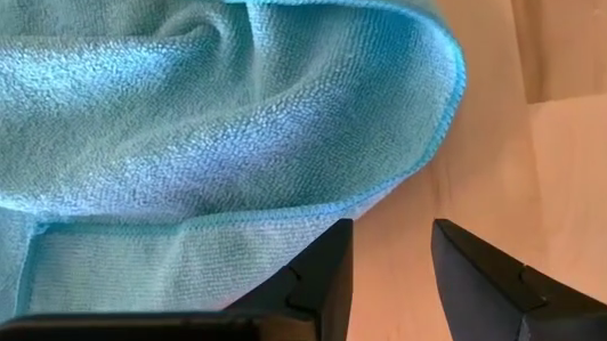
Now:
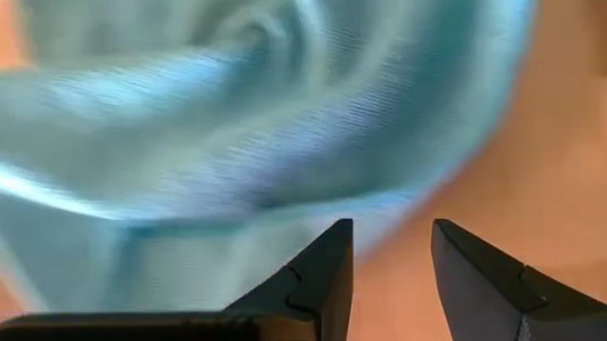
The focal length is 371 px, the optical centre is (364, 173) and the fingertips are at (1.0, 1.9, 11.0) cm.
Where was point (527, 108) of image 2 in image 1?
[459, 127]
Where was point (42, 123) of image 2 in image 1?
out of view
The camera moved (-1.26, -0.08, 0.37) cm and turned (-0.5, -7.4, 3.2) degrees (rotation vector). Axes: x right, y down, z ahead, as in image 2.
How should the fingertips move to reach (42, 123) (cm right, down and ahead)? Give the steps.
Same point in image 1: out of view, so can't triangulate
Depth by eye ≈ 16.4 cm
Right of the camera ≈ -14.5 cm
Down from the camera ≈ -2.2 cm
From the fingertips = (right, down, depth) − fingertips = (-14.5, -2.2, 16.4) − (1.0, 1.9, 11.0) = (-15.5, -4.1, 5.4) cm
Between the fingers? no
